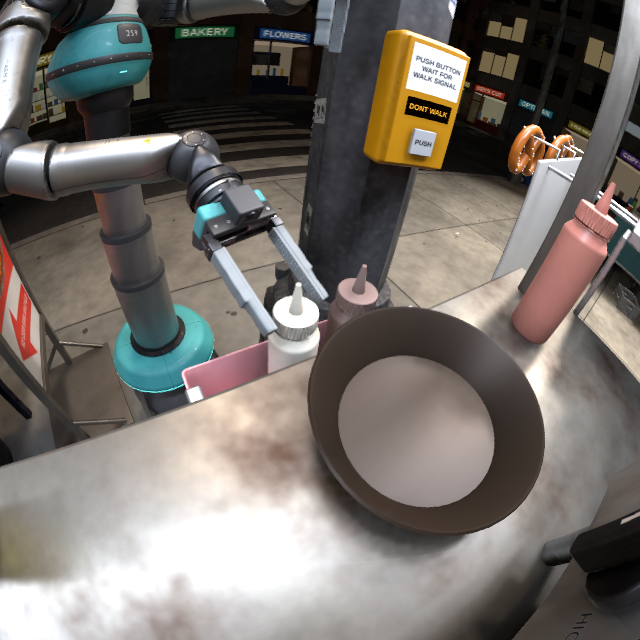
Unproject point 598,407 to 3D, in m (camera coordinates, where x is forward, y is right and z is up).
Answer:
(0.245, 0.323, -0.102)

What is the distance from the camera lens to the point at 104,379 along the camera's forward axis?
114.6cm

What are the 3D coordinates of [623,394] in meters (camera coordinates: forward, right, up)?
(0.261, 0.405, -0.100)

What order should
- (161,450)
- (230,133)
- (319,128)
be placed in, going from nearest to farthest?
(161,450)
(319,128)
(230,133)

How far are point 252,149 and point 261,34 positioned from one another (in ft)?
37.91

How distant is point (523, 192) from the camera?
4.81m

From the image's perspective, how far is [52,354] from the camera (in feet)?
3.47

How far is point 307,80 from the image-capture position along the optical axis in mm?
12463

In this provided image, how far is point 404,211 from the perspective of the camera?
67.4 cm

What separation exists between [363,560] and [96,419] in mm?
1203

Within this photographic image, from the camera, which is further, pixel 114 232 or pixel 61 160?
pixel 114 232

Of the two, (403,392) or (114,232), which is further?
(114,232)

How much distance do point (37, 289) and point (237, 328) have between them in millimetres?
1546

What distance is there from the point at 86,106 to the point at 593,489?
3.017ft

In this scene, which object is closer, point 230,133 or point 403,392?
point 403,392

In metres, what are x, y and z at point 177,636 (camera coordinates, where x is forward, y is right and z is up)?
(0.095, -0.082, -0.181)

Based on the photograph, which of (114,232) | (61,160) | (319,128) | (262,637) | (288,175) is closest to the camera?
(262,637)

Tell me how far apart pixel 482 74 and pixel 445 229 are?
947.64 inches

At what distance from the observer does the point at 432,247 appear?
2360mm

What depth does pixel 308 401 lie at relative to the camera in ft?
0.60

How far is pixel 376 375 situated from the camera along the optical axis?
247 millimetres

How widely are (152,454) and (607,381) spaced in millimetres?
503

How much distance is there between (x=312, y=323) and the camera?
1.012 feet
